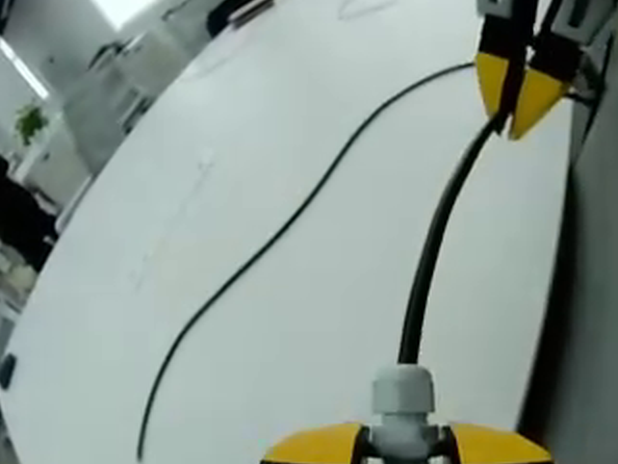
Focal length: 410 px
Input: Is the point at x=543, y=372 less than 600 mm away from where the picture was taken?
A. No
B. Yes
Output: B
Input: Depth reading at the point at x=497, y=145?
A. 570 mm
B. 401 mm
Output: B
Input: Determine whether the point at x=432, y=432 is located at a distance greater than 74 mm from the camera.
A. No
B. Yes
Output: B
